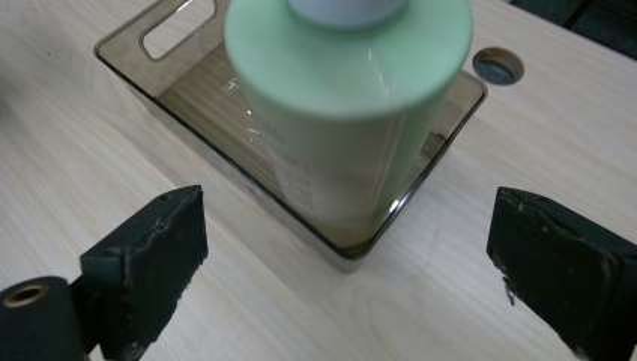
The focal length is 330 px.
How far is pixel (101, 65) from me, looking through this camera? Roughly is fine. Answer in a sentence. In this image, the depth of pixel (101, 65) is roughly 35 centimetres.
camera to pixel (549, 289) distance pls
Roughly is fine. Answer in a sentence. The camera depth at pixel (549, 289) is 7 centimetres.
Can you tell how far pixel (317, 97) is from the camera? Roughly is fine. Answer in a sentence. The camera is separated from pixel (317, 97) by 9 centimetres.
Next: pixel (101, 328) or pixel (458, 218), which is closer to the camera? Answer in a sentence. Between pixel (101, 328) and pixel (458, 218), the lens is nearest to pixel (101, 328).
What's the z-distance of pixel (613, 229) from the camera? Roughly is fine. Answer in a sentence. From where the picture was taken, pixel (613, 229) is about 25 centimetres away.
